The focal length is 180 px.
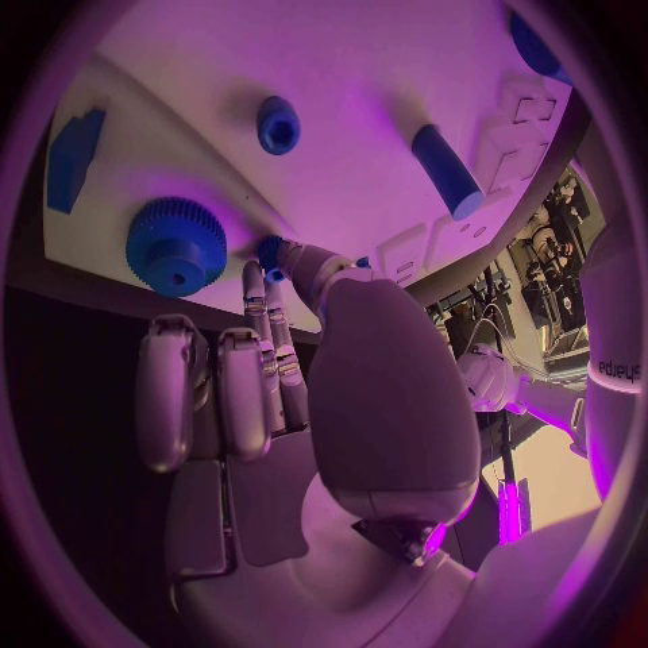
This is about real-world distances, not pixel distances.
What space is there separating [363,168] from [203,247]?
0.304 feet

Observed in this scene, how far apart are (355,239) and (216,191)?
0.366ft

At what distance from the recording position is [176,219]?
0.065 m

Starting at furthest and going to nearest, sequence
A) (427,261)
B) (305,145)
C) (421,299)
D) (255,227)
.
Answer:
(421,299) → (427,261) → (255,227) → (305,145)

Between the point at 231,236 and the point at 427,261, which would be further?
the point at 427,261

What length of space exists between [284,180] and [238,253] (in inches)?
2.47

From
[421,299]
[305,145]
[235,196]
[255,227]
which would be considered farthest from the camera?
[421,299]

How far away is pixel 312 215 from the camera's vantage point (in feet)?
0.323

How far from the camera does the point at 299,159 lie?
0.066 m

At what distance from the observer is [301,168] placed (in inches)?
2.75

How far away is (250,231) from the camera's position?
0.348ft

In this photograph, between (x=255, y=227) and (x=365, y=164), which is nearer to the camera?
(x=365, y=164)

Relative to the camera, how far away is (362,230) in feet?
0.452

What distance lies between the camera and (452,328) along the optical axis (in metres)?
1.193

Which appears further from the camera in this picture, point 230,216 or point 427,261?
point 427,261

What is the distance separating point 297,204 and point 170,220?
0.065 meters

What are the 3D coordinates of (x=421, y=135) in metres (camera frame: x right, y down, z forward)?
(0.049, -0.072, 0.060)

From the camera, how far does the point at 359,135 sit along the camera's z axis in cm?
6.2

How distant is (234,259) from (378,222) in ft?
0.376

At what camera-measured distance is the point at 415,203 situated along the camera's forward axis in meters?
0.124

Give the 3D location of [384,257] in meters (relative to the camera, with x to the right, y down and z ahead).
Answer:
(0.066, -0.055, 0.176)

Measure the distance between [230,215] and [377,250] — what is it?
0.139 m

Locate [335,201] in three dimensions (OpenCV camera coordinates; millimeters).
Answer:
(9, -57, 97)
